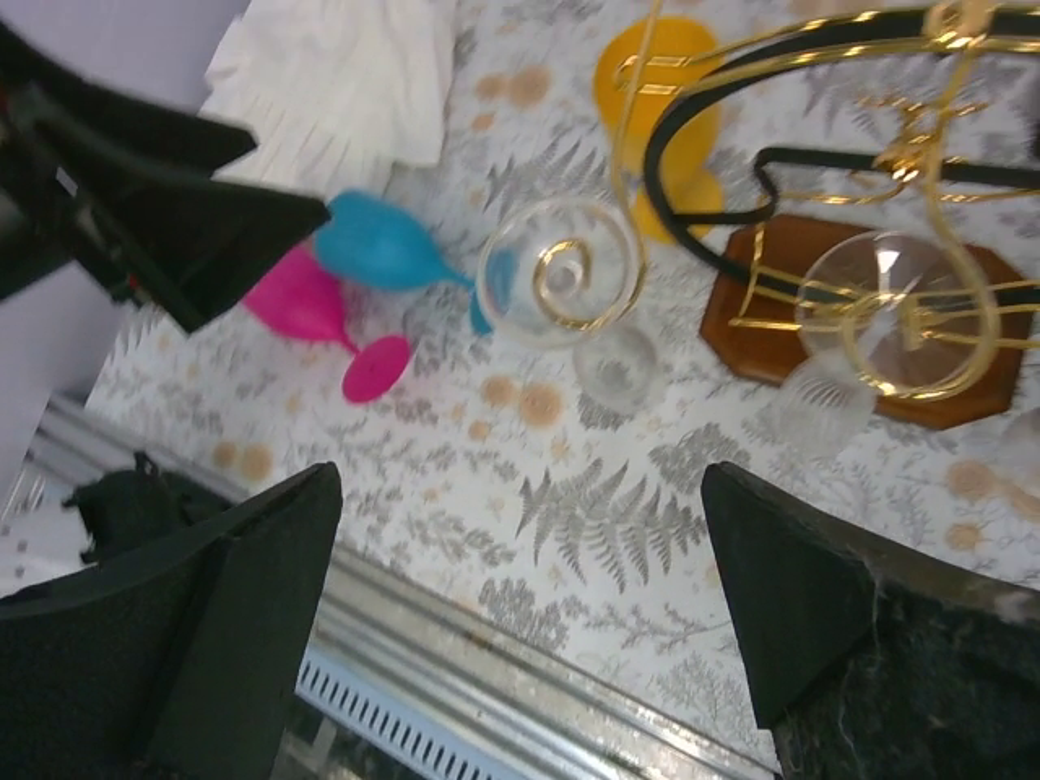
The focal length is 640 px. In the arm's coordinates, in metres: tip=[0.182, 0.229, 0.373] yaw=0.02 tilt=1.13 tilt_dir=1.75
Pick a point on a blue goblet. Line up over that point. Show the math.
Blue goblet: at (390, 244)
Going straight down, the gripper lands at: (678, 525)
Error right in the image ~ -0.220 m
Error up in the image ~ 0.235 m
Image right, in the arm's axes = (cos(yaw), sin(yaw)) = (cos(0.02), sin(0.02)) = (1.000, 0.020)
Image up, in the arm's axes = (-sin(yaw), cos(yaw)) = (-0.020, 1.000)
Move = error right * image right + error up * image up = -0.220 * (1.000, 0.020) + 0.235 * (-0.020, 1.000) = (-0.225, 0.231) m
Target = tip + move = (0.182, 0.229) + (-0.225, 0.231) = (-0.043, 0.460) m
Distance to move = sqrt((-0.225)**2 + 0.231**2) = 0.322 m
Already lined up (within 0.02 m)? 0.322 >= 0.02, so no
